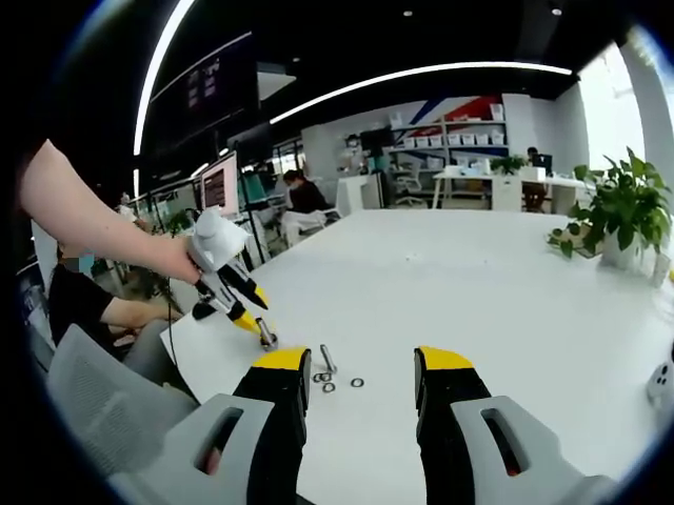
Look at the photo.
how far away is the point at (405, 142) from the camera in this shot
Measure in feet. No need to be exact. Answer in a sentence. I'd estimate 17 feet.
How far back from the lens is the point at (359, 179), in feet? No need to be exact. Tell me briefly. Approximately 13 feet.
What's the camera depth reading for the point at (328, 363), in feet? No need to be exact. Answer in a sentence. I'd say 1 foot.
For this image, determine the depth of the point at (250, 134). Measure in feet. No need to be exact. Answer in a sentence. The camera is 6 feet from the point at (250, 134).
Which of the point at (384, 296) and the point at (491, 155) is at the front, depth-wise? Answer in a sentence. The point at (384, 296) sits closer.
